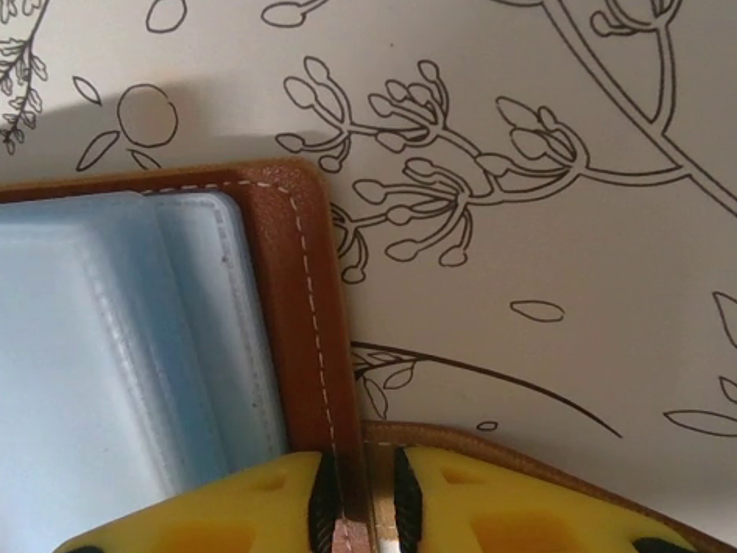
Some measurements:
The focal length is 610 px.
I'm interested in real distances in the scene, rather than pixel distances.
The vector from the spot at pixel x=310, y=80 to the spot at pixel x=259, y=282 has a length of 27 millimetres.
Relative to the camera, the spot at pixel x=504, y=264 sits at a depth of 80 millimetres.
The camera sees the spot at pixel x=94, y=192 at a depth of 86 millimetres.
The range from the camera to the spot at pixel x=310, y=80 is 76 millimetres.
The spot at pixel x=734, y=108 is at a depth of 68 millimetres.
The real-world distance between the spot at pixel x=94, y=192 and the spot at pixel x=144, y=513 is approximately 45 millimetres.
